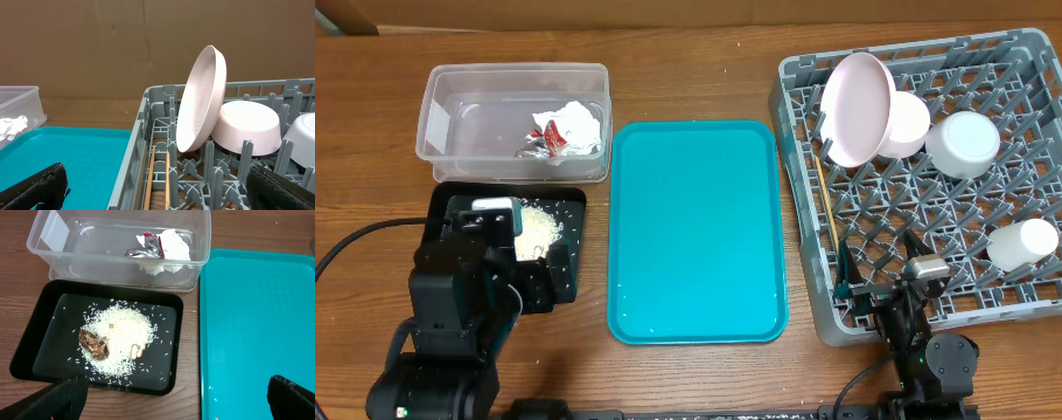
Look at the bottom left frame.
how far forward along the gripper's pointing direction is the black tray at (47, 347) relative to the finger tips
21.9 cm
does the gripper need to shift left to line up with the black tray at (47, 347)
yes
